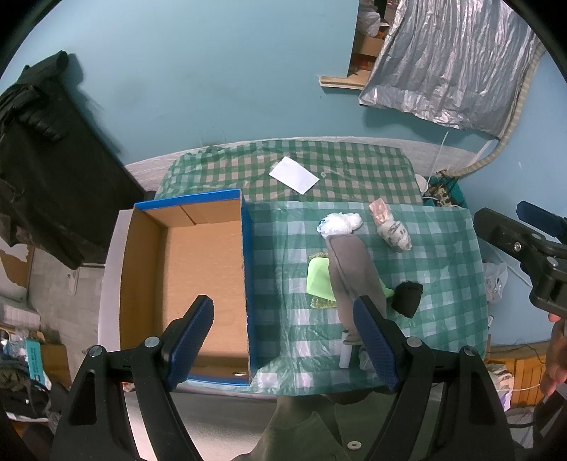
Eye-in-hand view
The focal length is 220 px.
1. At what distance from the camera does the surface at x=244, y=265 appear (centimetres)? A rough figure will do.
30 centimeters
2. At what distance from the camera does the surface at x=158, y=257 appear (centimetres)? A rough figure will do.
42 centimeters
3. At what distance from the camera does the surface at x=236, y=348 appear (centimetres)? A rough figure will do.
35 centimeters
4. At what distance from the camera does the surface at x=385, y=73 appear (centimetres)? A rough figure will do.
52 centimeters
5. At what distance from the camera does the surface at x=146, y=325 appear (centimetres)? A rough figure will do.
34 centimeters
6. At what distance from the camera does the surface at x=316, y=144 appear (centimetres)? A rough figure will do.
90 centimeters
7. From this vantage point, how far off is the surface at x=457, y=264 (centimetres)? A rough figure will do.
39 centimeters
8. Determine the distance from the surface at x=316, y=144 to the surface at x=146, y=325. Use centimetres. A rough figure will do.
92 centimeters
